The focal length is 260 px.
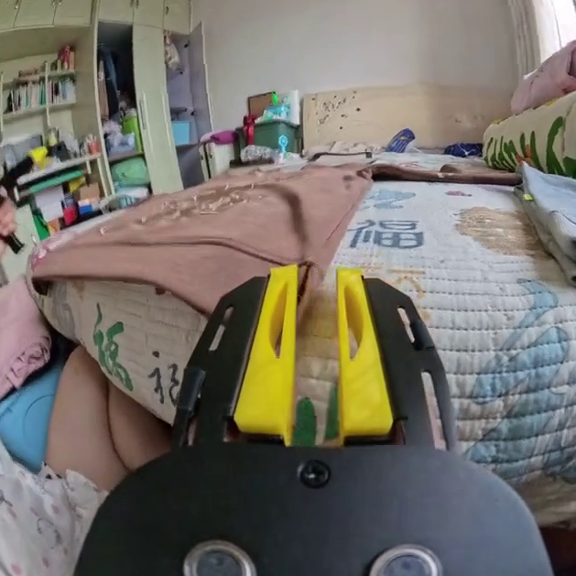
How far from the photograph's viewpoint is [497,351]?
170 mm

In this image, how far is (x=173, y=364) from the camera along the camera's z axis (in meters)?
0.304

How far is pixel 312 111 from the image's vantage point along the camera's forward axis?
109.86 inches

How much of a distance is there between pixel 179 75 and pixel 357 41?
276.4 cm

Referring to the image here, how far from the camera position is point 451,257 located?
26.3 cm

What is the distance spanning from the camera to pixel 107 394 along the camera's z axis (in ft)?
1.812

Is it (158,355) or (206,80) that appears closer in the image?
(158,355)

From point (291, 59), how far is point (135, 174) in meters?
2.548

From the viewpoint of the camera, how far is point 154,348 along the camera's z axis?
32.9 centimetres

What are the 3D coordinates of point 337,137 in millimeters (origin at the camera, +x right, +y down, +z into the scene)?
(570, -1814, 2785)

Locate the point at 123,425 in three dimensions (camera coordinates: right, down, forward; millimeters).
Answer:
(-409, 335, 521)

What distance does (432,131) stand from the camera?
229.7cm

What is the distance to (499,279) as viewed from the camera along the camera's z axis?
0.214 meters

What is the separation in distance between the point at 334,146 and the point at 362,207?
247.3 centimetres

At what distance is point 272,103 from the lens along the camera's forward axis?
277.4 cm

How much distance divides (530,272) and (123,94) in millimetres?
4265

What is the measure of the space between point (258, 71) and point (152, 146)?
1785 mm

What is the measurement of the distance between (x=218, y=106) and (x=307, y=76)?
146.4cm

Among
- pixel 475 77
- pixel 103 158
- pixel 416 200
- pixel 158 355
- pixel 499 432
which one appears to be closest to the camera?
pixel 499 432

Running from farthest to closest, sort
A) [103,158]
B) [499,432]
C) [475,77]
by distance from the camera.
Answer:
[103,158] → [475,77] → [499,432]

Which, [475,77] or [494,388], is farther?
[475,77]

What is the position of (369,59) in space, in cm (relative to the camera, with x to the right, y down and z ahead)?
(89.5, -269.7, 222.7)

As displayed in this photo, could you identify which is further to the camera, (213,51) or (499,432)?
(213,51)
